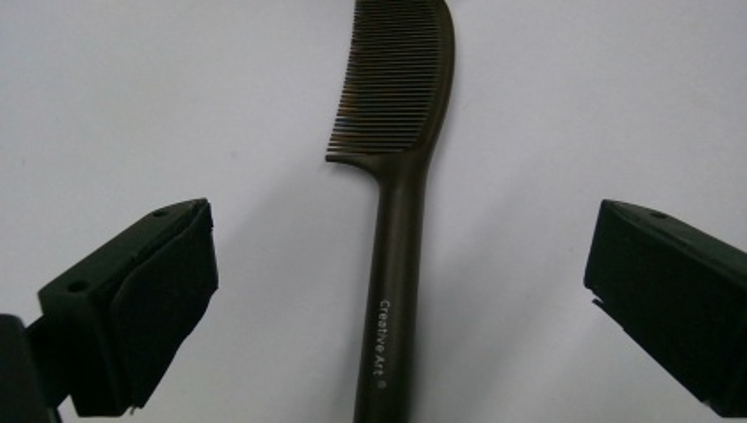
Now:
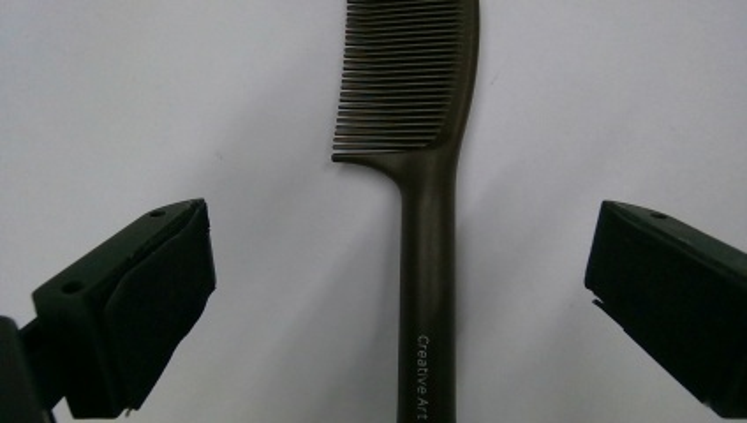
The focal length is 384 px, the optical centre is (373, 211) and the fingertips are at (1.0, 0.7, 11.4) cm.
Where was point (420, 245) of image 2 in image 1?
[391, 228]
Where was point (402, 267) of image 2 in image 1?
[375, 247]
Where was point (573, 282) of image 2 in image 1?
[534, 277]
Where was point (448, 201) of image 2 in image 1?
[417, 193]
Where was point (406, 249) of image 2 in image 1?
[379, 232]
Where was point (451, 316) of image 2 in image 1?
[415, 287]
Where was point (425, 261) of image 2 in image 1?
[394, 238]
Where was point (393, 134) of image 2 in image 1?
[379, 137]
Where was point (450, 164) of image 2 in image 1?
[422, 164]
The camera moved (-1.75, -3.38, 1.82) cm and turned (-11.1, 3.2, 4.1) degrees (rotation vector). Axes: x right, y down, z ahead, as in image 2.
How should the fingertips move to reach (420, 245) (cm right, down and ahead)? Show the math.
Match in image 1: (391, 228)
Lens distortion: small
With the camera's turn undone = (391, 228) rotated by (11.1, -3.2, -4.1) degrees = (368, 153)
Disparity in y = 153 - 245 = -92 px
Pixels from centre = 153 - 211 = -58 px
Depth = (focal length * move down - pixels from centre * move ahead) / disparity = (384 * (-3.38) - (-58) * 1.82) / (-92) = (-1297.92 - (-105.56)) / (-92) = -1192.36 / (-92) = 13.0 cm
Right of the camera = (x - centre x) * depth / focal length = (420 - 373) * 13.0 / 384 = 1.6 cm
Down from the camera = (y - centre y) * depth / focal length = (245 - 211) * 13.0 / 384 = 1.2 cm
From the fingertips = (right, down, depth) - fingertips = (1.6, 1.2, 13.0) - (1.0, 0.7, 11.4) = (0.6, 0.5, 1.6) cm
Between the fingers? maybe
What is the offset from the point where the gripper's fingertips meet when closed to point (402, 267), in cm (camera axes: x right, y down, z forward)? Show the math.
Match in image 1: (375, 247)
Lens distortion: small
With the camera's turn undone = (375, 247) rotated by (11.1, -3.2, -4.1) degrees = (353, 173)
Disparity in y = 173 - 267 = -94 px
Pixels from centre = 173 - 211 = -38 px
Depth = (focal length * move down - pixels from centre * move ahead) / disparity = (384 * (-3.38) - (-38) * 1.82) / (-94) = (-1297.92 - (-69.16)) / (-94) = -1228.76 / (-94) = 13.1 cm
Right of the camera = (x - centre x) * depth / focal length = (402 - 373) * 13.1 / 384 = 1.0 cm
Down from the camera = (y - centre y) * depth / focal length = (267 - 211) * 13.1 / 384 = 1.9 cm
From the fingertips = (right, down, depth) - fingertips = (1.0, 1.9, 13.1) - (1.0, 0.7, 11.4) = (0.0, 1.2, 1.7) cm
Between the fingers? maybe
